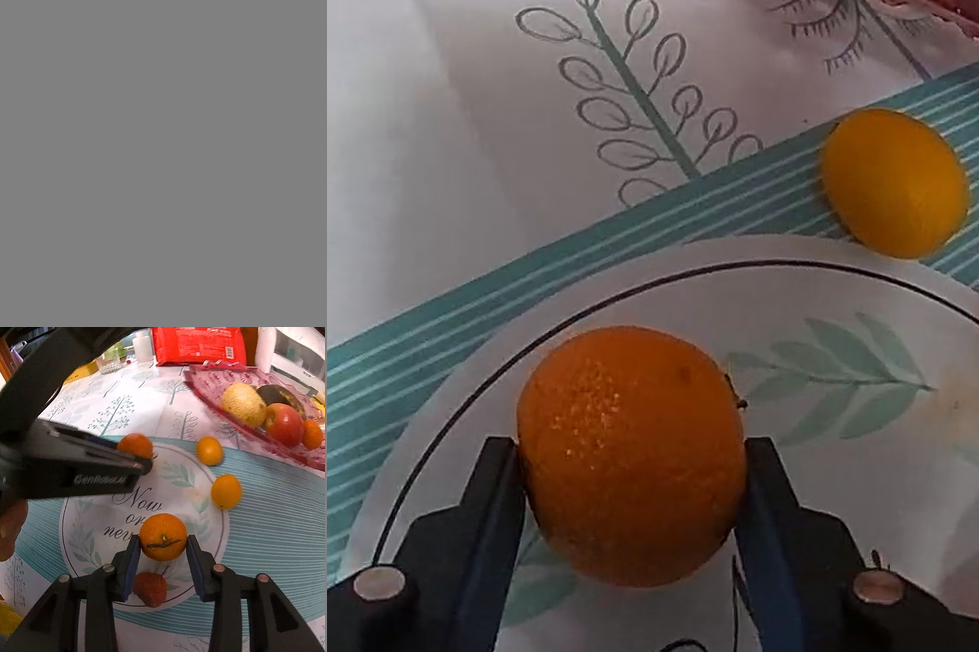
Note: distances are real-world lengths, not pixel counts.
Measure how far the spot at pixel column 723, row 140 and the spot at pixel column 402, row 437 are from each other.
The distance separating the spot at pixel column 723, row 140 and the spot at pixel column 402, row 437 is roughly 0.103m.
Where along the depth axis is the spot at pixel column 703, row 100, counting from the camera?
Looking through the camera, the spot at pixel column 703, row 100 is about 0.165m away.
Can you tell me which is farther away, the spot at pixel column 711, row 530 or the spot at pixel column 856, row 97?
Seen from the camera, of the spot at pixel column 711, row 530 and the spot at pixel column 856, row 97 the further one is the spot at pixel column 856, row 97.
For this photo, is the spot at pixel column 476, row 572 or the spot at pixel column 402, row 437 closer to the camera?
Measured from the camera, the closer of the spot at pixel column 476, row 572 and the spot at pixel column 402, row 437 is the spot at pixel column 476, row 572.
what is distance of the spot at pixel column 723, row 140 to the camera
The camera sees the spot at pixel column 723, row 140 at a depth of 0.163m.
Estimate the true distance between the spot at pixel column 882, row 511 and the spot at pixel column 711, row 530.
The spot at pixel column 882, row 511 and the spot at pixel column 711, row 530 are 0.058m apart.
How long would a straight line from the spot at pixel column 856, row 97 to the spot at pixel column 703, row 100 be?
The straight-line distance between the spot at pixel column 856, row 97 and the spot at pixel column 703, row 100 is 0.044m.
Is the spot at pixel column 882, row 511 less than 0.2m out from the lens? Write 1 for yes and 0 for no.
1
